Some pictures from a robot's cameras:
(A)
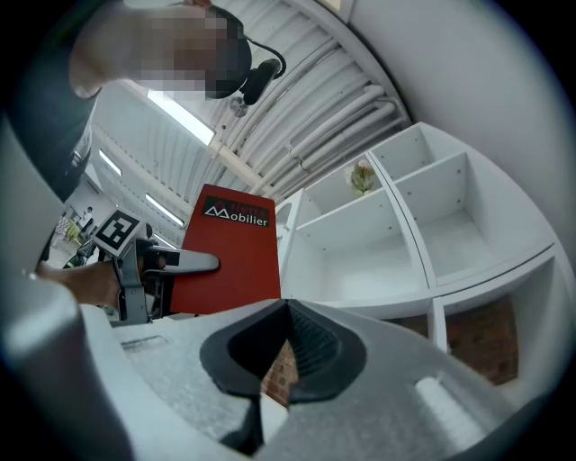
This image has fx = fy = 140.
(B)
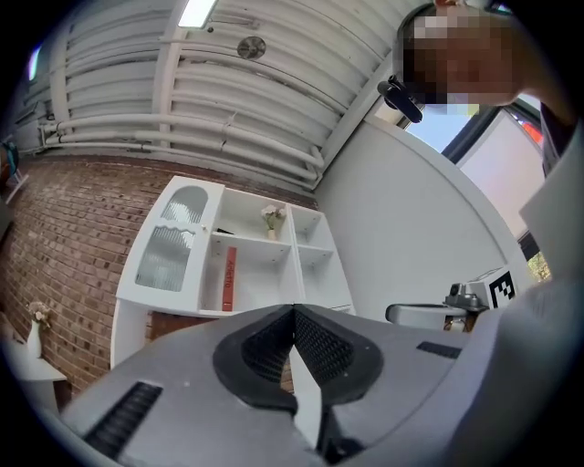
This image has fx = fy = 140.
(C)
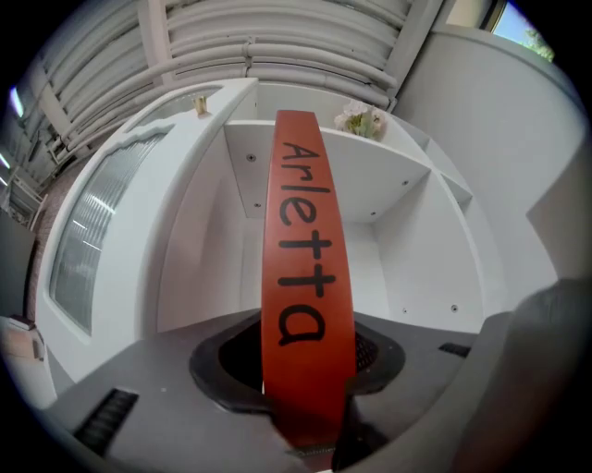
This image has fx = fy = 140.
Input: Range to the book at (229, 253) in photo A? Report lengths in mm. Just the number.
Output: 217
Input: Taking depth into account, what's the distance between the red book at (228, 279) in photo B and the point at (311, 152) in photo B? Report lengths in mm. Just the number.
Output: 1600
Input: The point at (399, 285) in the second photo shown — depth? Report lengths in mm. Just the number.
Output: 710
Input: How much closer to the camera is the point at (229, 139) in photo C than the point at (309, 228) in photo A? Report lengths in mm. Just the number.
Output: 404
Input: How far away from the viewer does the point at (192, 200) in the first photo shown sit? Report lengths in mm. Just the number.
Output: 2771
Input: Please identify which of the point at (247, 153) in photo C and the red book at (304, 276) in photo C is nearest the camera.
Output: red book at (304, 276) in photo C
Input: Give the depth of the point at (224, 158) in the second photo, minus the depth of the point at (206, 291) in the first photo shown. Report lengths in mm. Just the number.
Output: 983
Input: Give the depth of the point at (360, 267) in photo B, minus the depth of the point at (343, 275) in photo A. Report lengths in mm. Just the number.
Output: 445
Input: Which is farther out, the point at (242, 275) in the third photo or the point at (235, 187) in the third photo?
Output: point at (242, 275) in the third photo
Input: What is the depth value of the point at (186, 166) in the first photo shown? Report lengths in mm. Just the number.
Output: 2017
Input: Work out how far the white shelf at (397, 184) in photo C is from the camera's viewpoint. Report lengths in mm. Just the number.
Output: 259
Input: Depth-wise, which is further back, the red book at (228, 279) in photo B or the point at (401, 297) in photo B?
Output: point at (401, 297) in photo B
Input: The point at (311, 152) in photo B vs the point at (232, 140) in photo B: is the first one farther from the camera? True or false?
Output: true
